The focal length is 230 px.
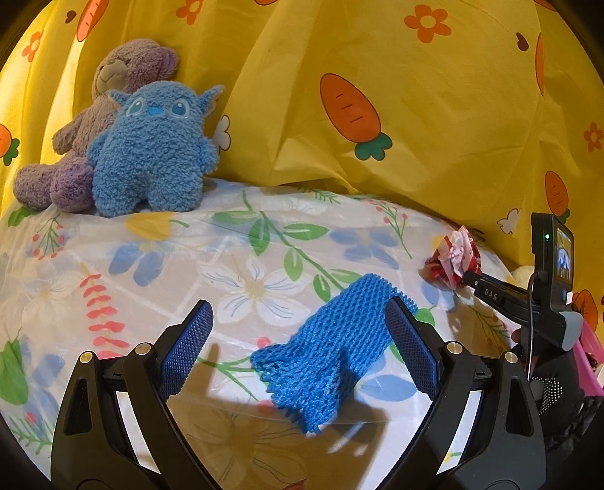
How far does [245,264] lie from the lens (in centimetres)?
23.5

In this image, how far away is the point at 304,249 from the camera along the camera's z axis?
27.2 centimetres

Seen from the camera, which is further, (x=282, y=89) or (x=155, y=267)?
(x=282, y=89)

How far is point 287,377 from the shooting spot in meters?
0.139

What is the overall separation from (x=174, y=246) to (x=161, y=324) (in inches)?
3.71

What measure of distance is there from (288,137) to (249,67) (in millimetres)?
118

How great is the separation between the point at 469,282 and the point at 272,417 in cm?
26.2

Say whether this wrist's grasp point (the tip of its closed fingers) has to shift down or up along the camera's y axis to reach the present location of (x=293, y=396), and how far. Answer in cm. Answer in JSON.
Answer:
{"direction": "down", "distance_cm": 7.1}

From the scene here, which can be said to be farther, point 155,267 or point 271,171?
point 271,171

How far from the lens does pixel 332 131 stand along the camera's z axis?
350 mm

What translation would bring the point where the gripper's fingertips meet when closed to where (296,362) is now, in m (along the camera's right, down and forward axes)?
(-0.001, 0.052, 0.017)

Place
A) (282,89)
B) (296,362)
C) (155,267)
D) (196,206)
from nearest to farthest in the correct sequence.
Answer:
(296,362)
(155,267)
(282,89)
(196,206)

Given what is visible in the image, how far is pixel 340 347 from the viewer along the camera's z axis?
0.162 meters

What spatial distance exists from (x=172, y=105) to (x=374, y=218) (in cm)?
34.0

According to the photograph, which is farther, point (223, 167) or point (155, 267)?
point (223, 167)

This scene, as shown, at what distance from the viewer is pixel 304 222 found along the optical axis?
1.010 feet

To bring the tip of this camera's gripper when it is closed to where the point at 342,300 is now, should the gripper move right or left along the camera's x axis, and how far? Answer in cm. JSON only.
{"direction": "right", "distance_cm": 4.0}

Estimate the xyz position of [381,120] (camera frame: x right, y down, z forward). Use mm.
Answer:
(137, -201, 331)

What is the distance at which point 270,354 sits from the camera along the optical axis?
0.481 ft

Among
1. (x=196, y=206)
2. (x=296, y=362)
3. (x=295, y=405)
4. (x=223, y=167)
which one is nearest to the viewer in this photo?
(x=295, y=405)

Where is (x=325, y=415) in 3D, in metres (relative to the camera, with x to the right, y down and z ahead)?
(0.018, 0.118, 0.121)

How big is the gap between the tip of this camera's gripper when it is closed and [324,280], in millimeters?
115

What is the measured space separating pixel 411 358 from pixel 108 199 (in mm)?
339

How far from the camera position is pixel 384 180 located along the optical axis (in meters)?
0.376

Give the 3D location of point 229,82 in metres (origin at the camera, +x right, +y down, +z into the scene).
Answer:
(-0.109, -0.247, 0.285)

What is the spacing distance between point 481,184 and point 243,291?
38.8cm

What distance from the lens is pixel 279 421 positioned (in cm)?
11.9
